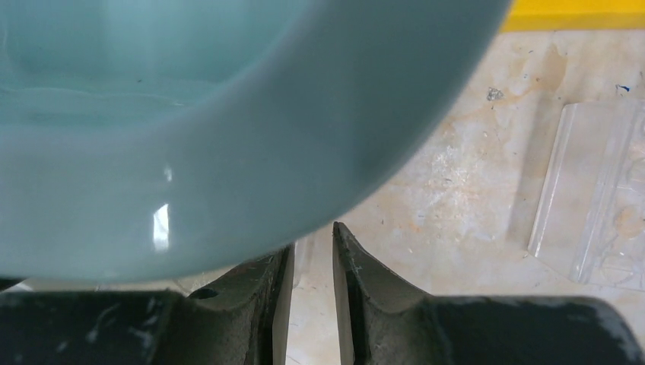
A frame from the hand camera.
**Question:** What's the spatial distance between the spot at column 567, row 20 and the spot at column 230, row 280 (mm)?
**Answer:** The distance is about 172 mm.

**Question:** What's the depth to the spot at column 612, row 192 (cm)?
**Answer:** It's 15.8 cm away.

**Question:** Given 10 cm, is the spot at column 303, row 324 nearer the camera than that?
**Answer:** no

